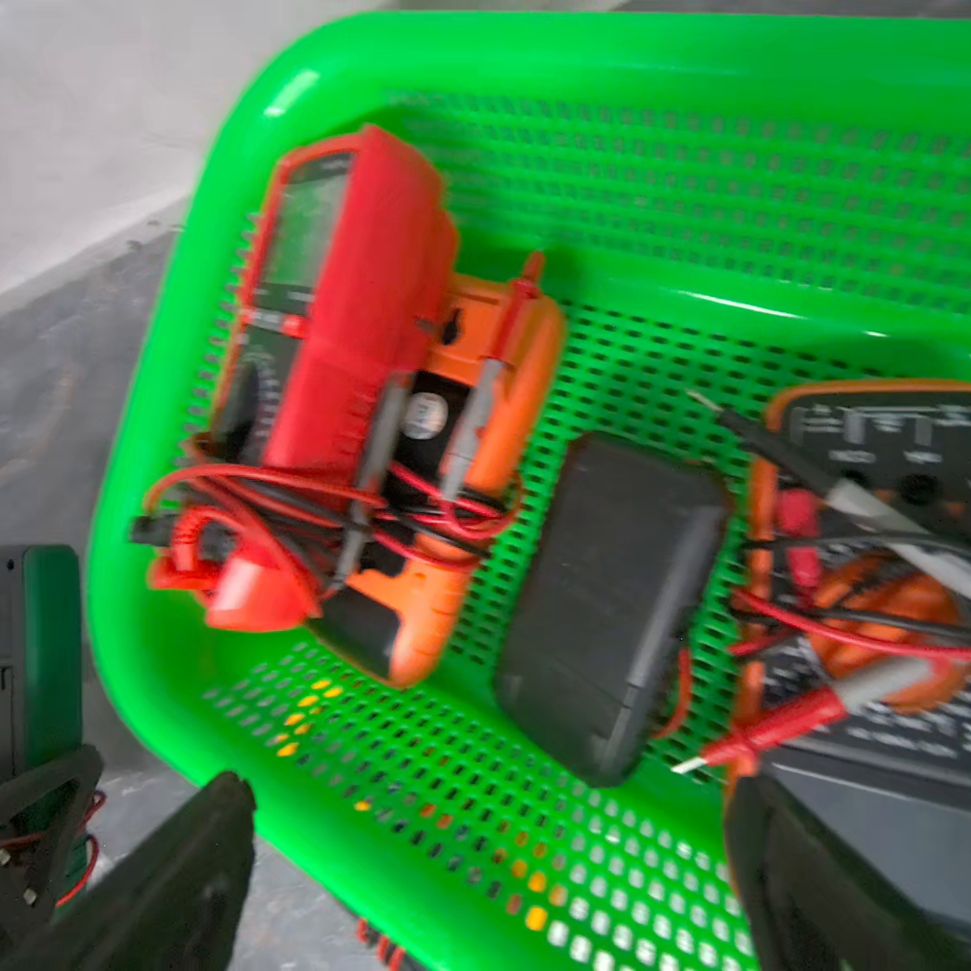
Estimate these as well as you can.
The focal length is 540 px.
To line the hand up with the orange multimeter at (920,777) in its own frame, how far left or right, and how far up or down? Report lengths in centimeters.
Move the gripper 12.4 cm to the right and 5.6 cm down.

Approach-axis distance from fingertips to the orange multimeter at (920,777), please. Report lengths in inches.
1.8 in more.

